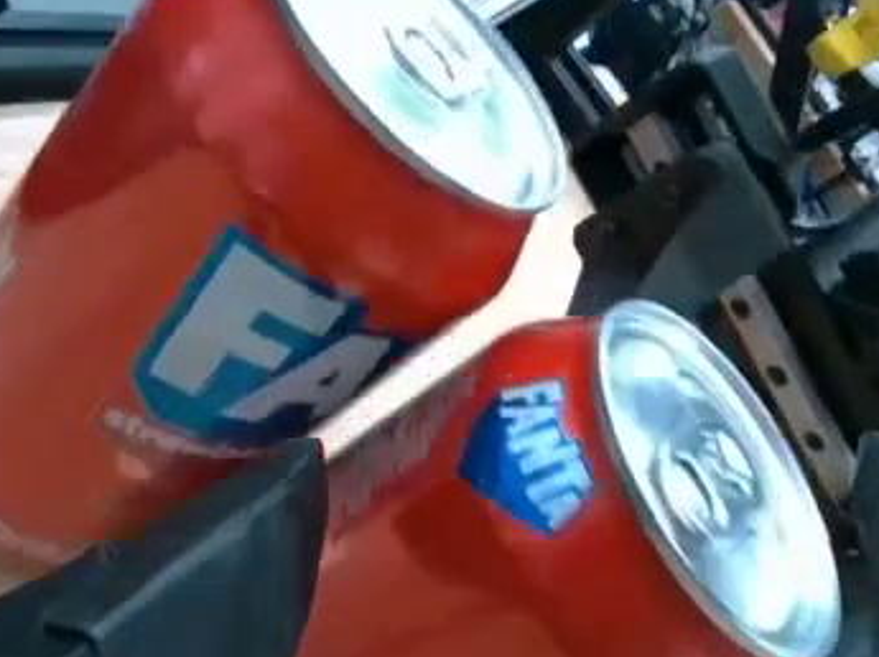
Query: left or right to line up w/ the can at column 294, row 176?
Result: Left.
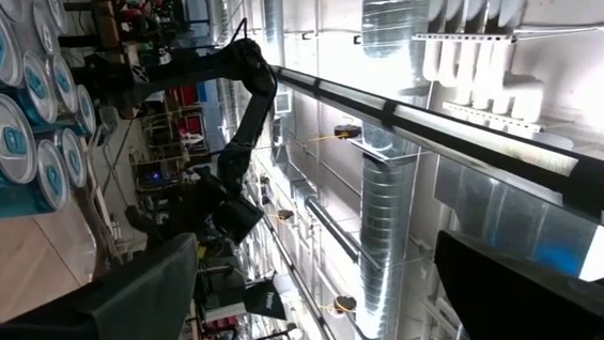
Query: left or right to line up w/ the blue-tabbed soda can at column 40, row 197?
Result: Left.
